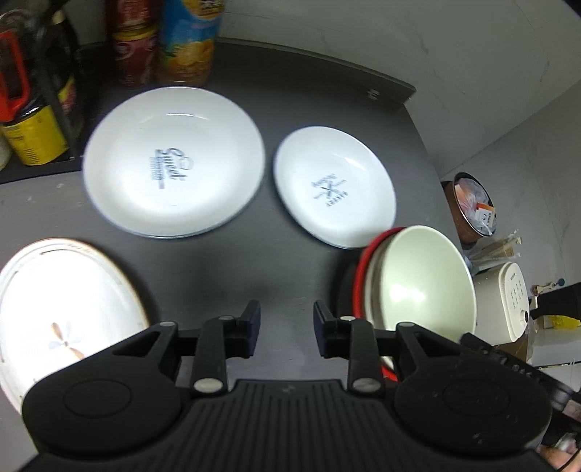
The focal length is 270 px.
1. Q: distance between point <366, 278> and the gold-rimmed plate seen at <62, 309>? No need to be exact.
29 cm
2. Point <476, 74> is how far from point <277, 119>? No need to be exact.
50 cm
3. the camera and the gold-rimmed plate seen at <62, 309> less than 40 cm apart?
yes
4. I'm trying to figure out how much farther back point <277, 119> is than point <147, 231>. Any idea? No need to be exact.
13 cm
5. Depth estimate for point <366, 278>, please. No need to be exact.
23 cm
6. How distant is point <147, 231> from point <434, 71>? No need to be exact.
59 cm
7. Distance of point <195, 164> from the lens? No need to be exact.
29 cm
